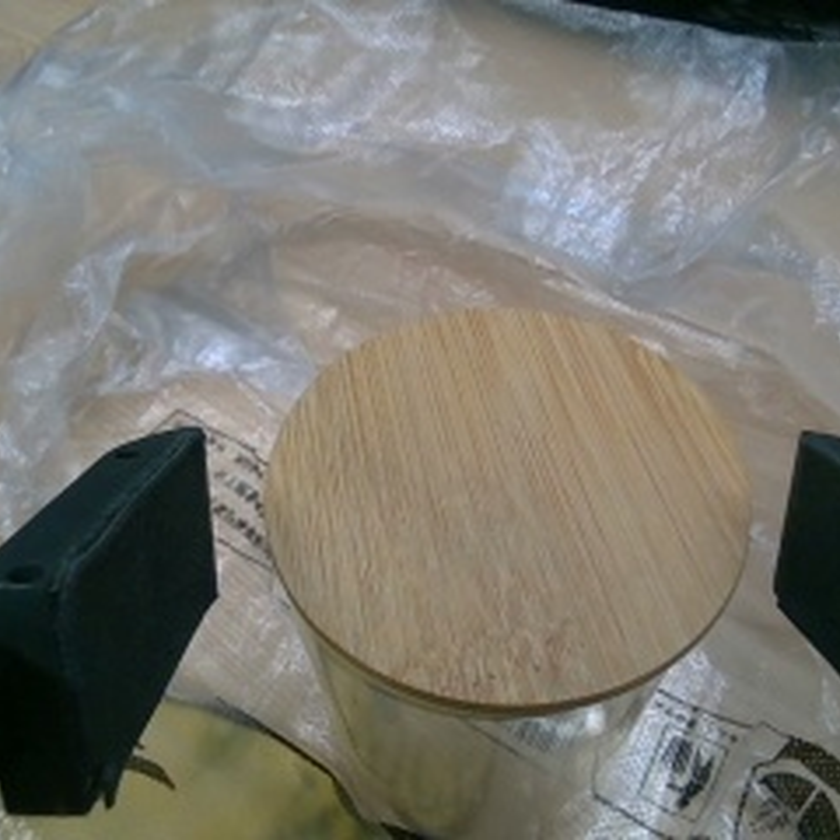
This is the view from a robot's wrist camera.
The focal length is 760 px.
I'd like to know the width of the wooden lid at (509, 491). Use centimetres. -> about 6.4 centimetres
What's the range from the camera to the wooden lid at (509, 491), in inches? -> about 4.1 inches
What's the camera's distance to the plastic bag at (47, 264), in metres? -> about 0.207 metres
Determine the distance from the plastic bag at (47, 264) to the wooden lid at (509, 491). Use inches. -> about 6.4 inches
